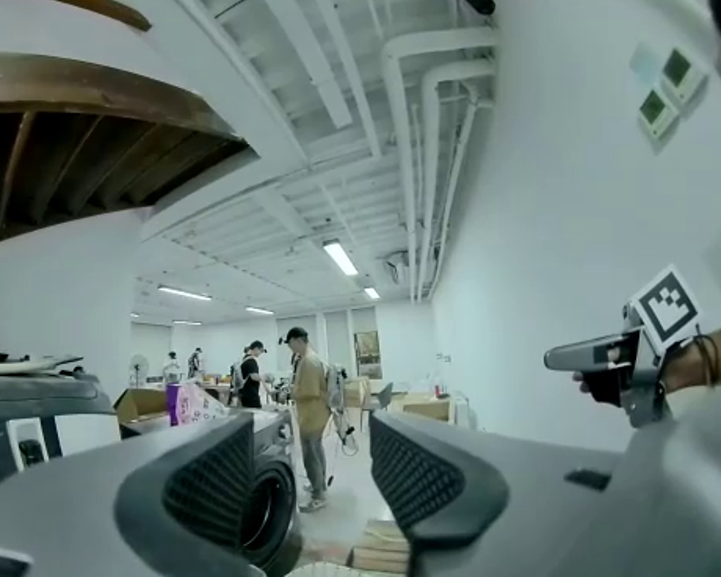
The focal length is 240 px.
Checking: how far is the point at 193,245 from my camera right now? approx. 263 centimeters
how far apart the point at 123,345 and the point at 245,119 approx. 189 centimeters
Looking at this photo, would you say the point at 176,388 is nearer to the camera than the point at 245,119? yes
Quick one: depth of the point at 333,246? approx. 255 centimeters
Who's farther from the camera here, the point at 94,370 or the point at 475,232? the point at 475,232
